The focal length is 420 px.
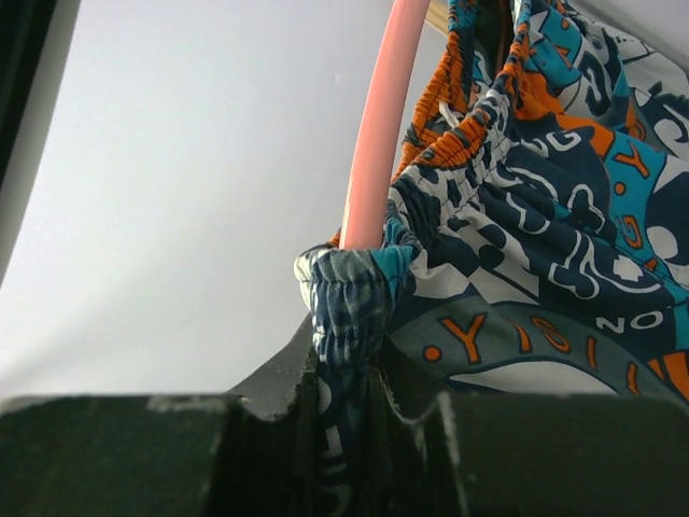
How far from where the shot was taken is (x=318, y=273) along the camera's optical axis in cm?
9.3

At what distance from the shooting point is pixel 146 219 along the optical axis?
25.13 inches

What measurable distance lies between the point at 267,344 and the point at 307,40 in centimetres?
45.6

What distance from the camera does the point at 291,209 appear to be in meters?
0.62

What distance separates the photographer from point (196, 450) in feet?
0.10

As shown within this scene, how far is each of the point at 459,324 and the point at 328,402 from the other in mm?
79

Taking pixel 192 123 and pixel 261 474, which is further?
pixel 192 123

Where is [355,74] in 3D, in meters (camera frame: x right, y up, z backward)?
(0.009, 0.250, -0.559)

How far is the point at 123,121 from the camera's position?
0.60m

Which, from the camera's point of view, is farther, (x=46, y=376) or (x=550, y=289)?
(x=46, y=376)

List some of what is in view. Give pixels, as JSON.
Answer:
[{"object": "soft blue-teal-orange printed shorts", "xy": [538, 248]}]

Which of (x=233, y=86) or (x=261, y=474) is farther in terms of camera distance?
(x=233, y=86)

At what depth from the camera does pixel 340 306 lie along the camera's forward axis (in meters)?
0.09

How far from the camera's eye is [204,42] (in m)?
0.56

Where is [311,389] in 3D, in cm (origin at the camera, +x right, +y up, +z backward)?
(-0.7, -2.5, -8.3)

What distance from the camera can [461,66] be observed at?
7.61 inches

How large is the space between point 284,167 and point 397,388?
0.56 metres

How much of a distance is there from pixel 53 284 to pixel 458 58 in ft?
2.41
